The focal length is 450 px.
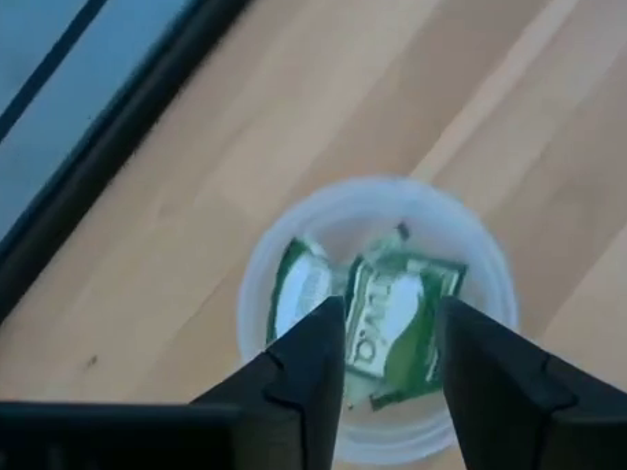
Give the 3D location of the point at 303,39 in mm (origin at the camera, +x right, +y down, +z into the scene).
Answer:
(-5, -114, 259)

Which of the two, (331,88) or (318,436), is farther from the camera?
(331,88)

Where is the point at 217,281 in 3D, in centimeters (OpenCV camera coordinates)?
(-5.1, 2.5, 24.2)

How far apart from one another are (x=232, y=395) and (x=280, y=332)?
125 mm

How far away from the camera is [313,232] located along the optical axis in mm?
181

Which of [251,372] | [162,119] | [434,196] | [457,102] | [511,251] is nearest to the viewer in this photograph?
[251,372]

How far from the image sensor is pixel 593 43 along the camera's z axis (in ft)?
0.701

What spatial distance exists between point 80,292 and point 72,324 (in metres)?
0.018

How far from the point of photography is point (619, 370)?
18.2cm

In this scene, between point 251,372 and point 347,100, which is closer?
point 251,372

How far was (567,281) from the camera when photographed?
0.195m

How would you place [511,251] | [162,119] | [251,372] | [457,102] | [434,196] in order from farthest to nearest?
[162,119] → [457,102] → [511,251] → [434,196] → [251,372]

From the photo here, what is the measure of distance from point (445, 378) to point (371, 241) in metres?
0.092

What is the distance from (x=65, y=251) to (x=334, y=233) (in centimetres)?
18.4

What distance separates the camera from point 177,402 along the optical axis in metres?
0.235

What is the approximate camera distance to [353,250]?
0.184 m

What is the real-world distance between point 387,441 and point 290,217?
95mm

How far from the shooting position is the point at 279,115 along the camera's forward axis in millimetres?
253

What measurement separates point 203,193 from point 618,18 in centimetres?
23.4

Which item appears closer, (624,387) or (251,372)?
(251,372)

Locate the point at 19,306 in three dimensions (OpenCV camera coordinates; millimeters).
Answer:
(-177, 43, 275)

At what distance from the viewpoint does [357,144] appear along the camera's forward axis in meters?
0.236

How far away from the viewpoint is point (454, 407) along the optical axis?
88 mm
